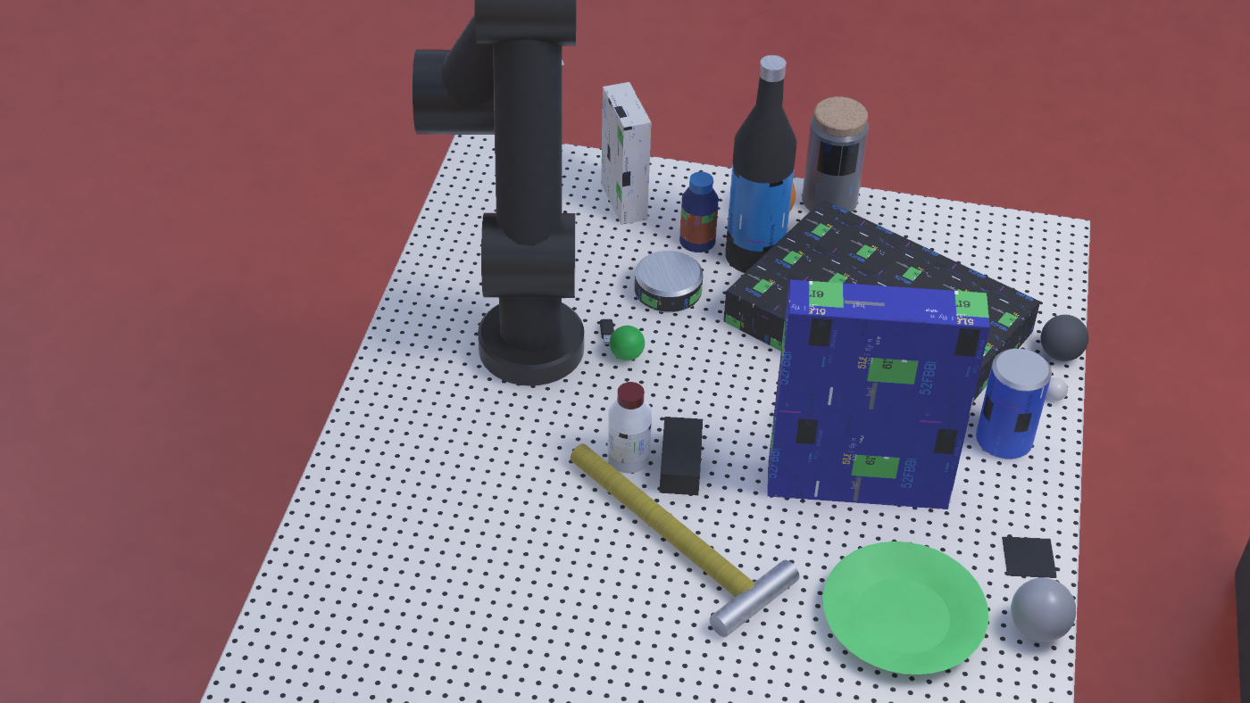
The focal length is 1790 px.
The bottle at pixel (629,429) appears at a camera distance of 2.0m.
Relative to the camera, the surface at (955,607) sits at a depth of 1.9m.
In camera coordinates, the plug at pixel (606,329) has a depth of 2.2m.
